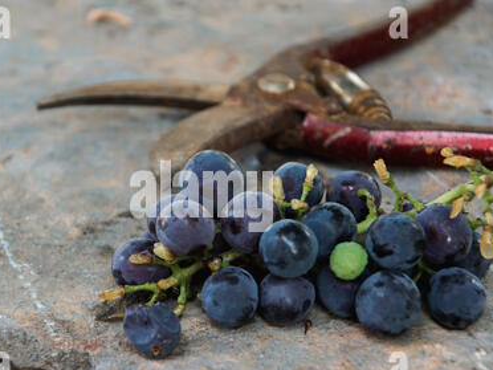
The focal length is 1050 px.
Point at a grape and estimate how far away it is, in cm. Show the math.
Position in the image: (210, 183)
Edges: (182, 170), (241, 190)
Size in the image = sqrt((241 - 182)^2 + (190 - 170)^2) = 62 px
Physical size: about 1.8 cm
Depth = focal length * physical size / size in the image = 1050 * 1.8 / 62 = 30.5 cm
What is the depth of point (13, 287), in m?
0.309
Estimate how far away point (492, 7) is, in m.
0.493
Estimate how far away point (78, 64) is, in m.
0.452
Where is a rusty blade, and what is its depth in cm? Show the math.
Position in the image: (142, 94)
Edges: (37, 104), (227, 90)
Size in the image = sqrt((227 - 37)^2 + (104 - 90)^2) = 191 px
Physical size: about 6.9 cm
Depth = focal length * physical size / size in the image = 1050 * 6.9 / 191 = 37.9 cm
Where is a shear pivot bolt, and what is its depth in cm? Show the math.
Position in the image: (276, 84)
Edges: (257, 84), (293, 84)
Size in the image = 293 - 257 = 36 px
Physical size: about 1.3 cm
Depth = focal length * physical size / size in the image = 1050 * 1.3 / 36 = 37.9 cm
